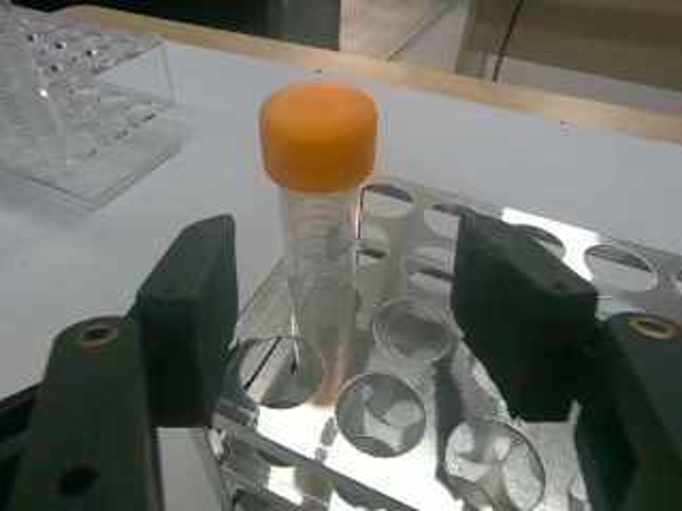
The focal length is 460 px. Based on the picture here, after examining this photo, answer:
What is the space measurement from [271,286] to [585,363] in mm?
75

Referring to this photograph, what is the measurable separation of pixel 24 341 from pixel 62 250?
58 millimetres

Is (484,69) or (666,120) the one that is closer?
(666,120)

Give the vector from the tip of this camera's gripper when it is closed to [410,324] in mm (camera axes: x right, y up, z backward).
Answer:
(15, -11, -5)

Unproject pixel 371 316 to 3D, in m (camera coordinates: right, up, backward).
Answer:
(0.008, -0.015, -0.117)

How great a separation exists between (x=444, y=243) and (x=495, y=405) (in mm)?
51

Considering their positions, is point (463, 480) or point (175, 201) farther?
point (175, 201)

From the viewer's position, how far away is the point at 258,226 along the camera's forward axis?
0.826ft

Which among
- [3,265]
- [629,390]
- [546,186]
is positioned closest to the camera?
[629,390]

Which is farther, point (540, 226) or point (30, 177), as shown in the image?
point (30, 177)

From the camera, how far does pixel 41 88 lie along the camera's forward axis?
0.700 feet

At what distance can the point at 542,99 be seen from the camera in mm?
430

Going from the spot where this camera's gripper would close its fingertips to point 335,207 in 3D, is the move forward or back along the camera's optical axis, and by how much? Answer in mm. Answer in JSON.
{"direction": "back", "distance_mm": 27}

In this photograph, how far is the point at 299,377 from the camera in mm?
105

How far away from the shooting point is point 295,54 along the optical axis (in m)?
0.484

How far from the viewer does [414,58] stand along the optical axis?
7.465 feet

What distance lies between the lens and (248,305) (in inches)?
4.62

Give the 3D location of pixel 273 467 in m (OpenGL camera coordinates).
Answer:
(-0.017, -0.052, -0.113)

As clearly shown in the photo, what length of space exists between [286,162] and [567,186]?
0.868 feet

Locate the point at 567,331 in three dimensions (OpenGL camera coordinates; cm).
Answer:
(3.5, -1.2, -7.4)

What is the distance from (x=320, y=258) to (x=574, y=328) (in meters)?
0.048

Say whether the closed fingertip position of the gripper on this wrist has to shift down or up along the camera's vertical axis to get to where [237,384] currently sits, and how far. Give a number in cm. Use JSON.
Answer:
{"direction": "down", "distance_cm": 2.2}

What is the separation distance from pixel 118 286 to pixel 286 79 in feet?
0.814

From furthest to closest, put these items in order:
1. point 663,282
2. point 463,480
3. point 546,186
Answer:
point 546,186 → point 663,282 → point 463,480

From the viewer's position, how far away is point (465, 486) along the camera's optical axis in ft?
0.293

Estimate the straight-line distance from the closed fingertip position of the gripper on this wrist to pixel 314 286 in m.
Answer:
0.012

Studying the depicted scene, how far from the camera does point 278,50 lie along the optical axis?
0.492 meters
